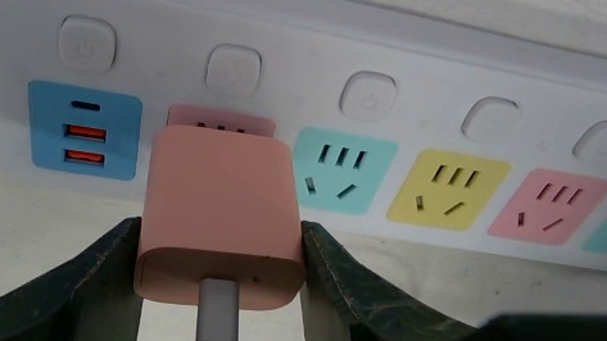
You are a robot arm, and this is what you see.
Input: To nest the plug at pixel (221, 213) onto the power strip, which horizontal direction must the plug move as the camera sees it: right or left?
1. left
2. right
Output: 2
Input: Printed on a clear overhead transparency and flipped over, which side of the plug would the power strip show up on, right or left?
1. left
2. right
Output: 1
